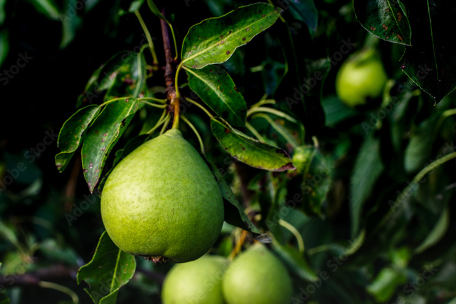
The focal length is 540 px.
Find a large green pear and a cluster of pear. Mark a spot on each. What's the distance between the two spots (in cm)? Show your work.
Large green pear: pixel (162, 201), depth: about 28.5 cm
Cluster of pear: pixel (226, 290), depth: about 45.6 cm
Difference in the image plane: about 9.7 cm
Depth difference = 45.6 - 28.5 = 17.1 cm
Straight-line distance = sqrt(difference in the image plane^2 + depth difference^2) = sqrt(9.7^2 + 17.1^2) = 19.7 cm
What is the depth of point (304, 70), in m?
0.35
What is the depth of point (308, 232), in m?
0.59
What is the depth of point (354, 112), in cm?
57.7
